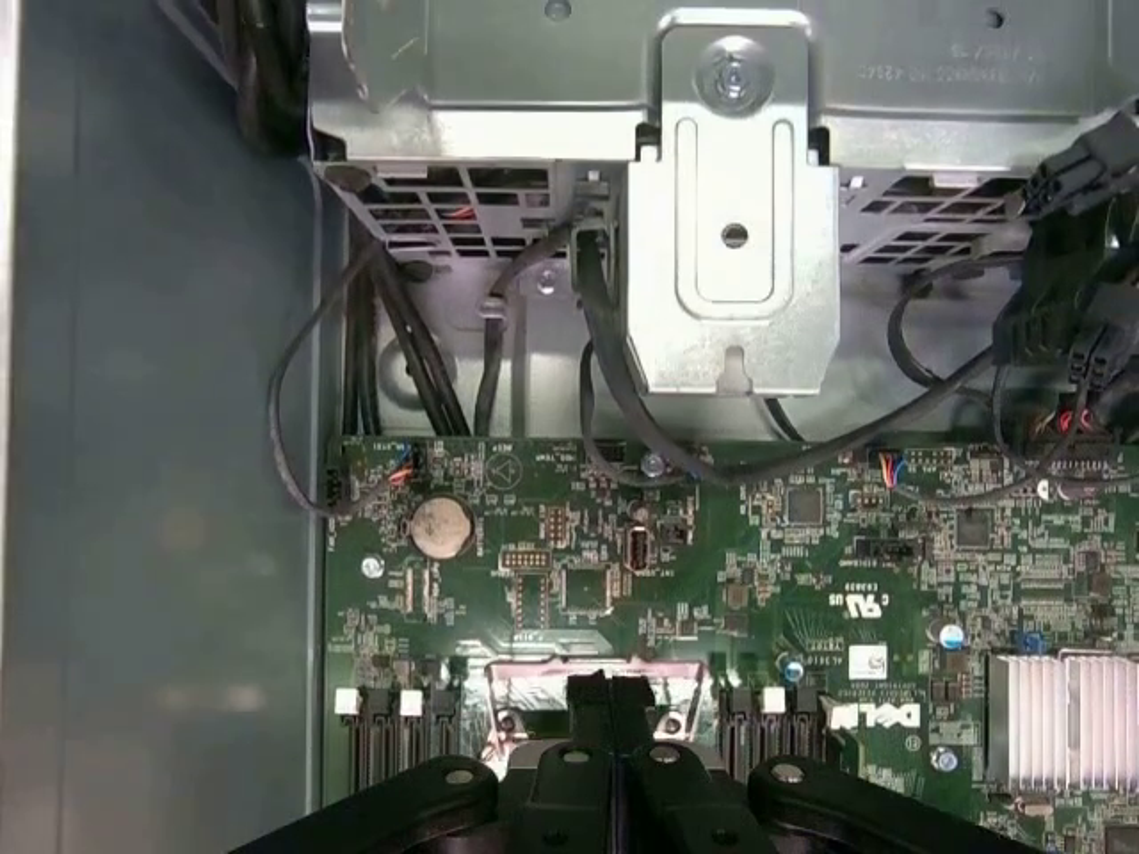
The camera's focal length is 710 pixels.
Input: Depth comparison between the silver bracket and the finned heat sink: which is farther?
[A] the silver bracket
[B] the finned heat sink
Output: [B]
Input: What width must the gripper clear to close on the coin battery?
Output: 22 mm.
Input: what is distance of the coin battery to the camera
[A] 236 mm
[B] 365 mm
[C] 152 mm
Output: [A]
